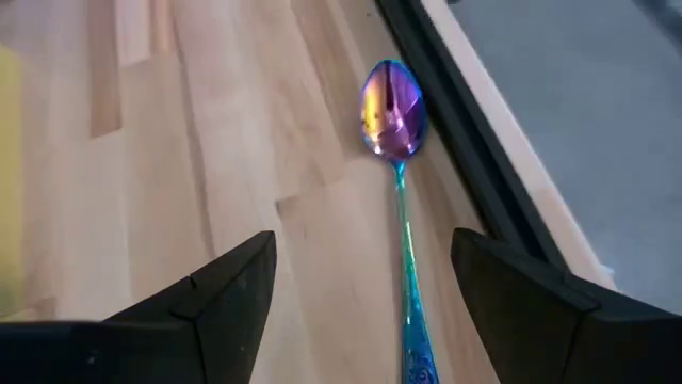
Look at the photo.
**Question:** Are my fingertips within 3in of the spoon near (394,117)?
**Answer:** no

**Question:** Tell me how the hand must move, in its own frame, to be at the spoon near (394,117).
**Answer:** right 0.7in, up 1.1in, forward 3.5in

